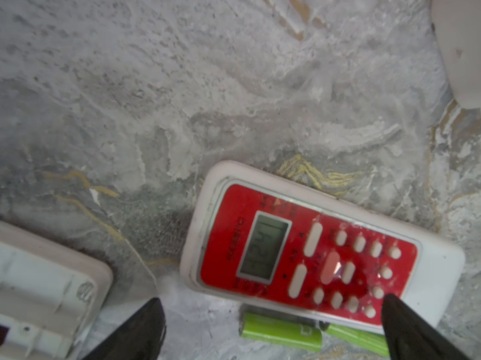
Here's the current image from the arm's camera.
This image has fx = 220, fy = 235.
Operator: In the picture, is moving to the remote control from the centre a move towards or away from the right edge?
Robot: towards
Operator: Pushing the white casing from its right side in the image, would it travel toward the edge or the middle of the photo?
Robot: the edge
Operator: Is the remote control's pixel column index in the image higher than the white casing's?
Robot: yes
